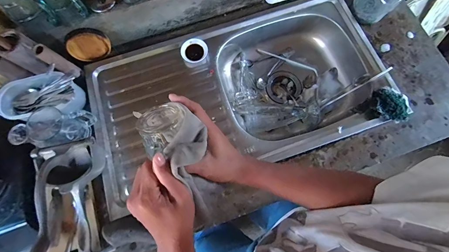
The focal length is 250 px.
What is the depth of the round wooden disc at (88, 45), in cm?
63.6
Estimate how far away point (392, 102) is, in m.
0.580
